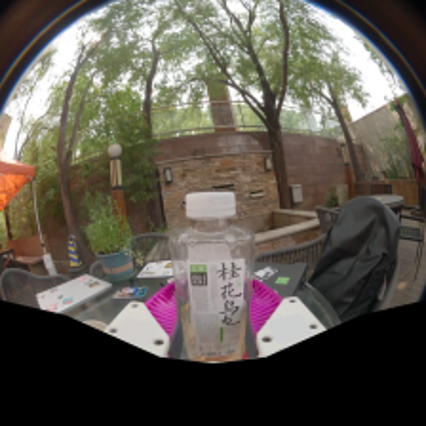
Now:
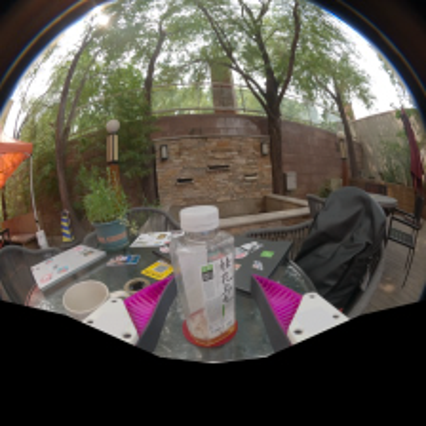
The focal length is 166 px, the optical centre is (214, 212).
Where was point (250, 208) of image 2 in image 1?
[258, 225]
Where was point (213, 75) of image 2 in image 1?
[211, 93]
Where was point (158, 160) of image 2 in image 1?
[163, 183]
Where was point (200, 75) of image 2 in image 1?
[198, 94]
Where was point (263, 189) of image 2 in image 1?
[270, 205]
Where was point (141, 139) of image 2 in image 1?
[144, 163]
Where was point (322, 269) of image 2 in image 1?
[339, 286]
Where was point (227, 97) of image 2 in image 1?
[226, 115]
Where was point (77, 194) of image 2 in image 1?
[82, 220]
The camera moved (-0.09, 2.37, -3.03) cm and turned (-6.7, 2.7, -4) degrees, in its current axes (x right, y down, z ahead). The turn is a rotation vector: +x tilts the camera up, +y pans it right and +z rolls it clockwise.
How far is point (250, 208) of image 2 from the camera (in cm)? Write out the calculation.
Match in image 1: (258, 225)
Lens distortion: small
Corrected for the turn = (258, 225) rotated by (6.7, -2.7, 4) degrees = (249, 208)
Shift in x = 249 - 250 = -1 px, too small to triangulate
Depth by eye ≈ 367.7 cm
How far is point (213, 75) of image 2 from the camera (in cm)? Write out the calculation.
Match in image 1: (211, 93)
Lens distortion: too large to triangulate
Depth by eye ≈ 305.7 cm
